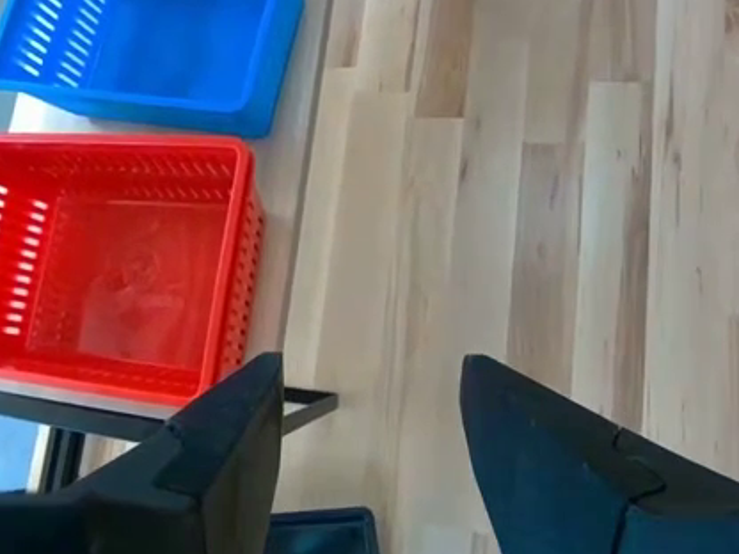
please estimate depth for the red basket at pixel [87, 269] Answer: roughly 310 millimeters
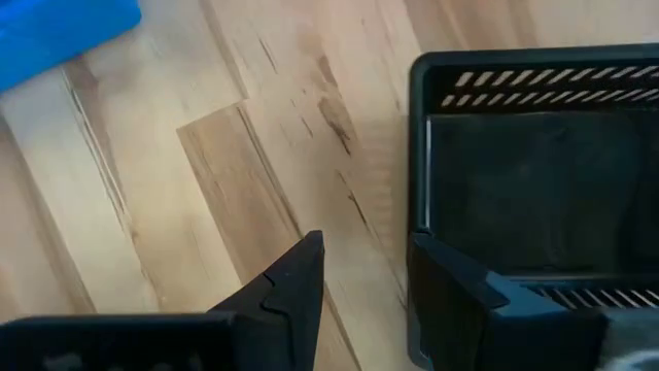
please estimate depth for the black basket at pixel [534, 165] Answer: roughly 161 millimeters
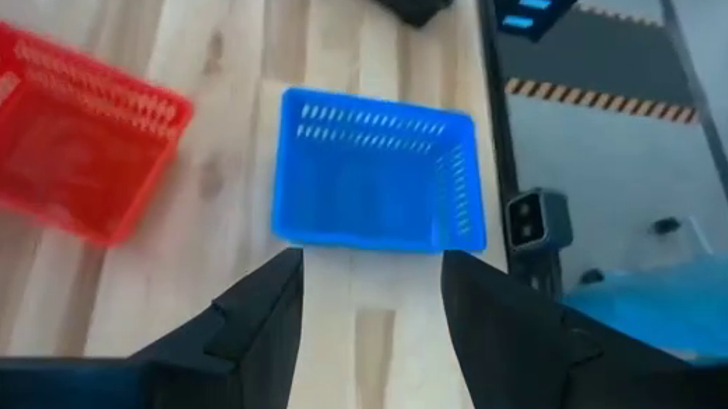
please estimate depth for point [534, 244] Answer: roughly 371 millimeters
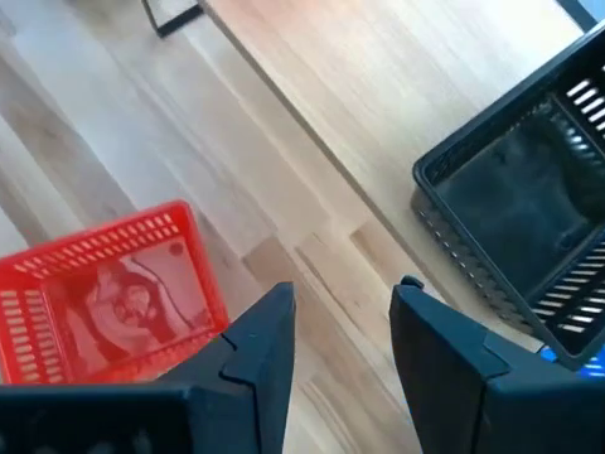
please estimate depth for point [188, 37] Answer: roughly 399 millimeters
